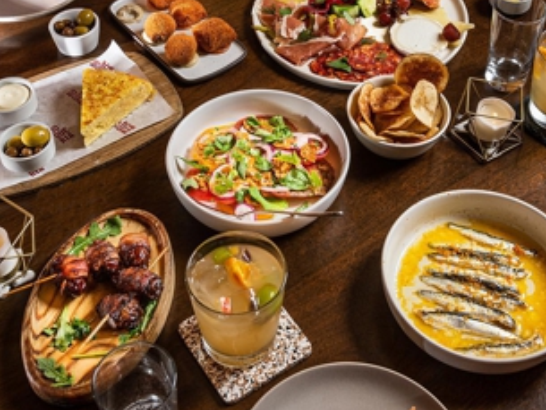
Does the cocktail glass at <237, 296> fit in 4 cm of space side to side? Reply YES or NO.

NO

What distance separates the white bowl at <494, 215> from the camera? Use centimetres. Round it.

about 122 cm

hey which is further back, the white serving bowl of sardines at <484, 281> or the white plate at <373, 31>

the white plate

